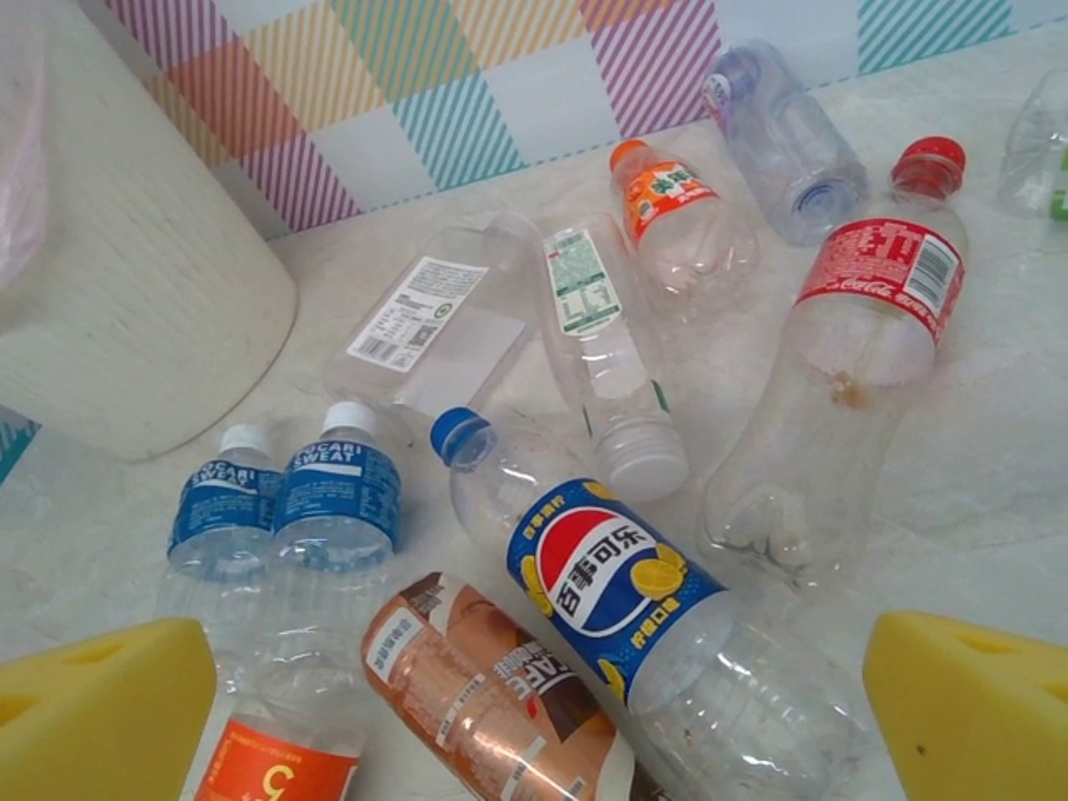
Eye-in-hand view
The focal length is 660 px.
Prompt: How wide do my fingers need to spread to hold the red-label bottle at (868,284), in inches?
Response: 2.4 in

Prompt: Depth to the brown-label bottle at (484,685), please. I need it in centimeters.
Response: 23.7 cm

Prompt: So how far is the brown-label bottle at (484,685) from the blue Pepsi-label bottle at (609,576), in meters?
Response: 0.060 m

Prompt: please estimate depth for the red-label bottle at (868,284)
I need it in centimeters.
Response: 26.8 cm

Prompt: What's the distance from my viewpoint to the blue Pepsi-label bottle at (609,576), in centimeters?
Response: 24.0 cm

